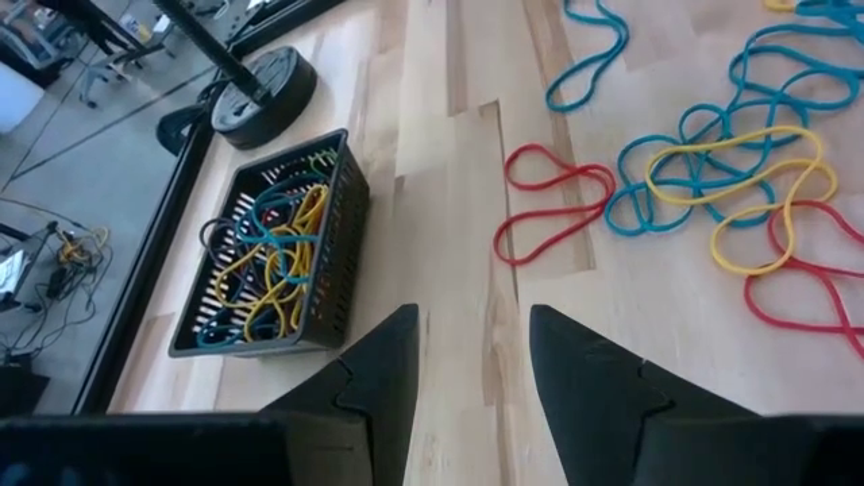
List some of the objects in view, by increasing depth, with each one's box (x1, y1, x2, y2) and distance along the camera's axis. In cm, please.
blue cord: [603, 0, 864, 236], 22.4 cm
black plastic basket: [169, 130, 370, 358], 25.6 cm
blue cord: [196, 308, 278, 348], 28.2 cm
blue cord: [545, 0, 629, 113], 29.2 cm
yellow cord: [215, 185, 328, 342], 29.3 cm
blue cord: [235, 174, 327, 285], 33.3 cm
black round stand base: [211, 47, 317, 150], 44.4 cm
yellow cord: [57, 227, 109, 265], 248.8 cm

